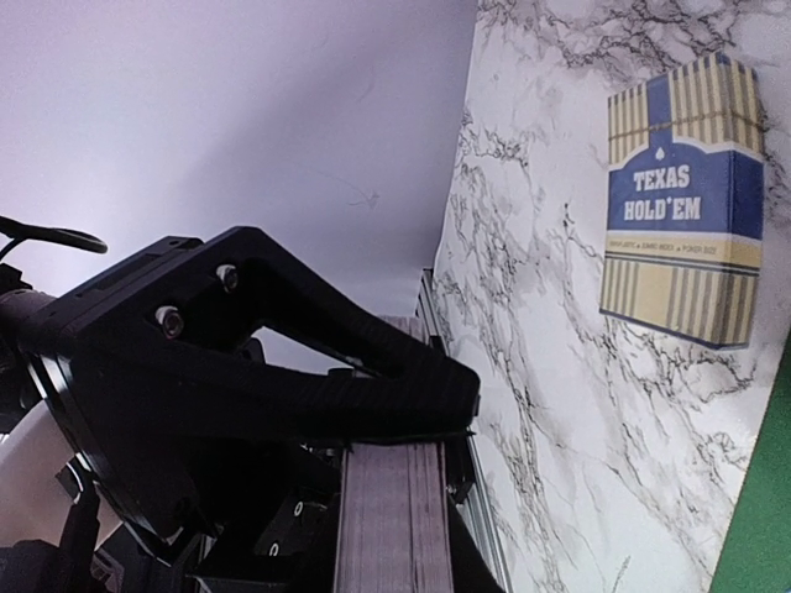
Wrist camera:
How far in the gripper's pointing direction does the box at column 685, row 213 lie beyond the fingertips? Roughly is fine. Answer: 0.05 m
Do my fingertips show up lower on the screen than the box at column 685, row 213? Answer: Yes
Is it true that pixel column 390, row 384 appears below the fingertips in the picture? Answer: No
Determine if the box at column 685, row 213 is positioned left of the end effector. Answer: No
